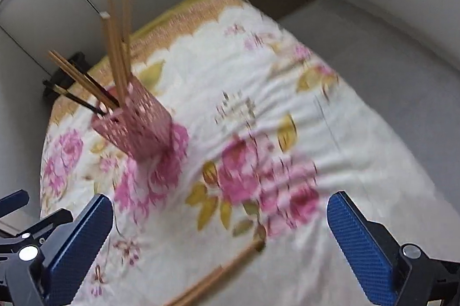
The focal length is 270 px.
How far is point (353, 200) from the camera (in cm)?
22.2
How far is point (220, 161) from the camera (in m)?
0.327
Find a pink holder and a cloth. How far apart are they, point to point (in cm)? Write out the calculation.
Pink holder: pixel (139, 128), depth: about 34.7 cm
Cloth: pixel (272, 132), depth: about 31.5 cm
Gap in the image plane: about 17.0 cm
Depth gap = 34.7 - 31.5 = 3.2 cm
Straight-line distance = sqrt(gap in the image plane^2 + depth gap^2) = sqrt(17.0^2 + 3.2^2) = 17.3 cm
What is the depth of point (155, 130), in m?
0.369
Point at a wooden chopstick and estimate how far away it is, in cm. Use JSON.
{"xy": [190, 300], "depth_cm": 23.3}
